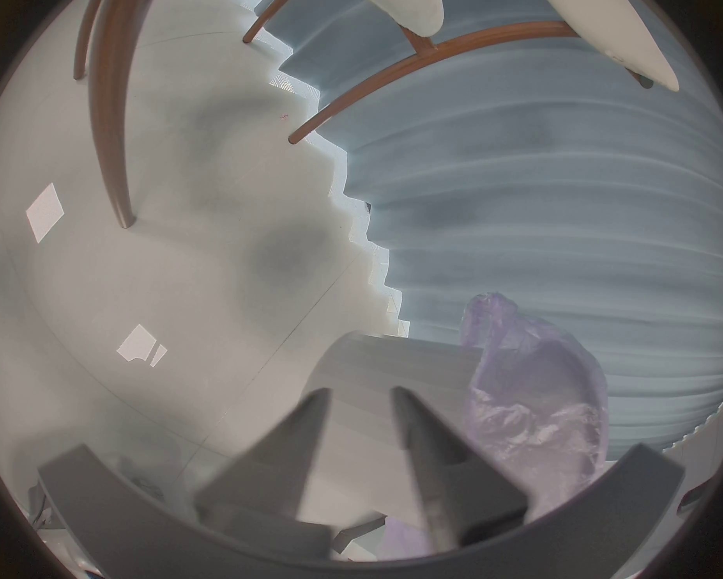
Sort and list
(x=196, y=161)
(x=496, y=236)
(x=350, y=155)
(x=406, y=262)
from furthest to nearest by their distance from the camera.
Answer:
(x=406, y=262) → (x=350, y=155) → (x=496, y=236) → (x=196, y=161)

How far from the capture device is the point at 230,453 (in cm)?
34.8

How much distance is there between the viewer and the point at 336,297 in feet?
2.02

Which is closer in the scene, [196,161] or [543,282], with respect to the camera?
[196,161]

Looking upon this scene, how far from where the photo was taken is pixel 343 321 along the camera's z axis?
64.9cm

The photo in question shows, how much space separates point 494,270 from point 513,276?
6.0 cm

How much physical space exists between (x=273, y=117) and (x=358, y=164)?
268 mm

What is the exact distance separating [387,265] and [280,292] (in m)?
0.46

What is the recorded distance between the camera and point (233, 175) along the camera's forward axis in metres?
0.34

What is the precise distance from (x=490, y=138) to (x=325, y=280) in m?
0.54

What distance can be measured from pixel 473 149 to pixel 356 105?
277 millimetres

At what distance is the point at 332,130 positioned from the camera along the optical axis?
45.1 centimetres

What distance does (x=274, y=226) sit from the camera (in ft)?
1.43

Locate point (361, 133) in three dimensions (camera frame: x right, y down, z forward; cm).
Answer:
(0.1, -42.6, 46.5)

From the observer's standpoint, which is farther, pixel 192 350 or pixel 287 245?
pixel 287 245

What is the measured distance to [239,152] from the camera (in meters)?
0.34

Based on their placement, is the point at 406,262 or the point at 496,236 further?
the point at 406,262

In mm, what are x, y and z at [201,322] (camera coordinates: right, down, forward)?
(-310, 64, 322)

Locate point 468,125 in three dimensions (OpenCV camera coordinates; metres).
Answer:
(0.243, -0.369, 0.343)

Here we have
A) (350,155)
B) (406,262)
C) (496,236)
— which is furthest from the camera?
(406,262)

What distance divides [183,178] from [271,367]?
45.5cm

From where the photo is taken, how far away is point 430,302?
804 mm

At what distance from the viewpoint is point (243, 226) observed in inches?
14.80
